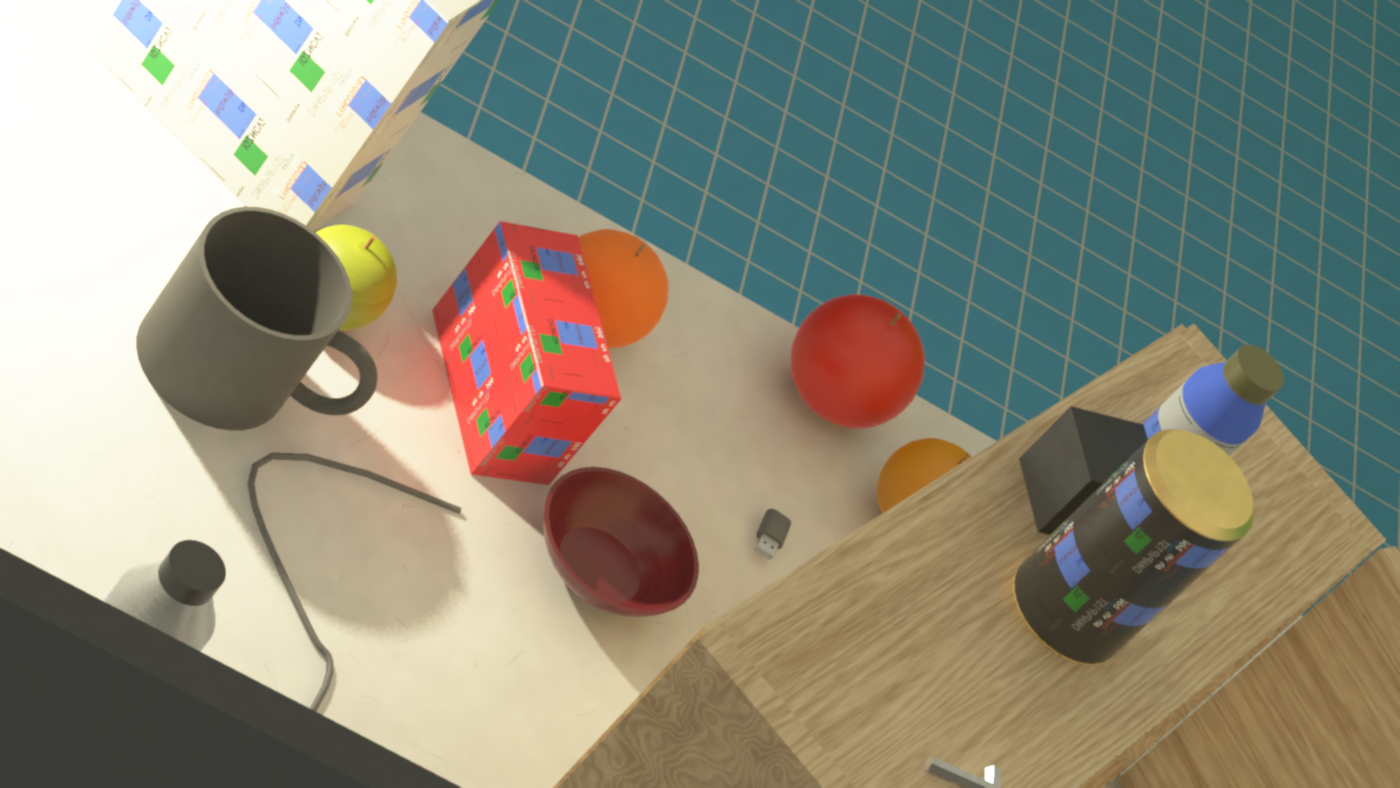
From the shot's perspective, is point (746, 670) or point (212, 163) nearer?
point (746, 670)

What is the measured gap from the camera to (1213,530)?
1677 millimetres

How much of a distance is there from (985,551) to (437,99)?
1480 mm

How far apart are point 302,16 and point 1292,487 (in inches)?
24.18

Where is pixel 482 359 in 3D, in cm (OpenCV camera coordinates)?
(-12.5, -2.0, 199.4)

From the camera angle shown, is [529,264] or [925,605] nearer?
[925,605]

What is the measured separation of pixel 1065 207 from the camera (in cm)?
357.2

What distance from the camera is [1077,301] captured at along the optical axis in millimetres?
3484

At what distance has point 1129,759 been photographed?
2.10m

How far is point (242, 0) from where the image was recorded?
1.96 metres

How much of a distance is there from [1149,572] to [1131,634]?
0.179ft

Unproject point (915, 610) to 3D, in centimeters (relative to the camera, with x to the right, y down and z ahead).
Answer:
(10.7, 10.7, 171.7)

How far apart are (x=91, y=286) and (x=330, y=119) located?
6.51 inches

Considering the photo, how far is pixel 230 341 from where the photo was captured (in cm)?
185.9

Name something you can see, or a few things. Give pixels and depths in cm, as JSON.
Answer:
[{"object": "plug", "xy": [772, 533], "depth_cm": 207.7}, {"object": "bowl", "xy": [619, 543], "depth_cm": 201.3}]

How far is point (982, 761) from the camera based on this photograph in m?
1.68

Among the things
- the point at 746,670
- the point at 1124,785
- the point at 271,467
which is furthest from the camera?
the point at 1124,785

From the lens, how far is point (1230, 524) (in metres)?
1.68
